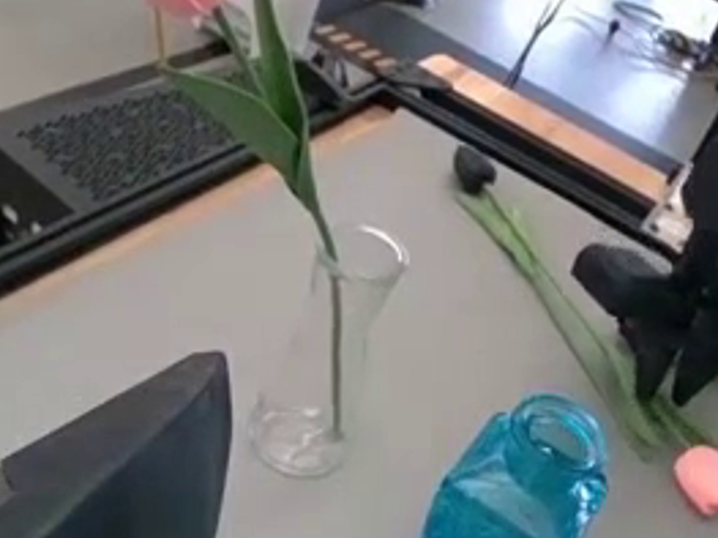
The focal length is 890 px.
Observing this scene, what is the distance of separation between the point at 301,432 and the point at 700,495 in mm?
254

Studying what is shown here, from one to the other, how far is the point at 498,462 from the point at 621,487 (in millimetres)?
195

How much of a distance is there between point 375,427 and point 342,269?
5.78 inches

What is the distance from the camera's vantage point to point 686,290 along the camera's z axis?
1.804ft

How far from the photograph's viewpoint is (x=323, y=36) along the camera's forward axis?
295.4 centimetres

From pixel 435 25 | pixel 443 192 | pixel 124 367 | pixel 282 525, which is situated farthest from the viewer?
pixel 435 25

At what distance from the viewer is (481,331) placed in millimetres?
640

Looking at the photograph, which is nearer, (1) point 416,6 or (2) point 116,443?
(2) point 116,443

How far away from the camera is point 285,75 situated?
0.35 meters

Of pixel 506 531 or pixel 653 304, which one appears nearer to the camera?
pixel 506 531

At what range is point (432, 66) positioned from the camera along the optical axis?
93.8 centimetres

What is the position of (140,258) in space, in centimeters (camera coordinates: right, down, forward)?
(-14.6, -0.8, 60.0)

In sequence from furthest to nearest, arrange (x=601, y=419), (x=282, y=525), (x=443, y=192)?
(x=443, y=192), (x=601, y=419), (x=282, y=525)

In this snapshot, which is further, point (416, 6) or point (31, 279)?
point (416, 6)

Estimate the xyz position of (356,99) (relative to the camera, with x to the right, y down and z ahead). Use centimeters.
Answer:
(-0.2, -15.7, 82.2)

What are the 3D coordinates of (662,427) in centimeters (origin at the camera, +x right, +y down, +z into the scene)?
(21.2, 11.0, 61.1)

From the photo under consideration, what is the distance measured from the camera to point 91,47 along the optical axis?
2468 millimetres

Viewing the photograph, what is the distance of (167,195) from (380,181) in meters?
0.19

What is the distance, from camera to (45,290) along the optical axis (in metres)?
0.55

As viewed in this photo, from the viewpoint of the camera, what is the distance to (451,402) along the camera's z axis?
1.890ft

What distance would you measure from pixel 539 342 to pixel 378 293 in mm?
249

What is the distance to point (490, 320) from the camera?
0.65 meters

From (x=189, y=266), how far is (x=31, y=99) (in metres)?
1.78
